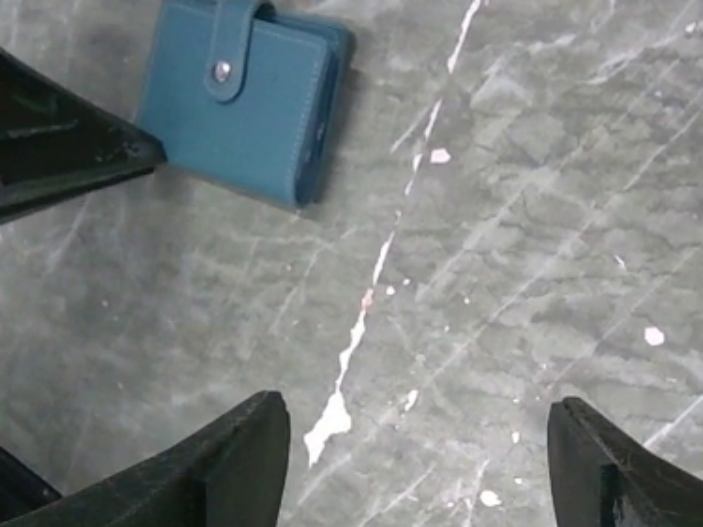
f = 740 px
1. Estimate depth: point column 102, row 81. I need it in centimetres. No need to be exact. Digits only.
41
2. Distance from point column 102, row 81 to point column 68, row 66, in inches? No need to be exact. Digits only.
1
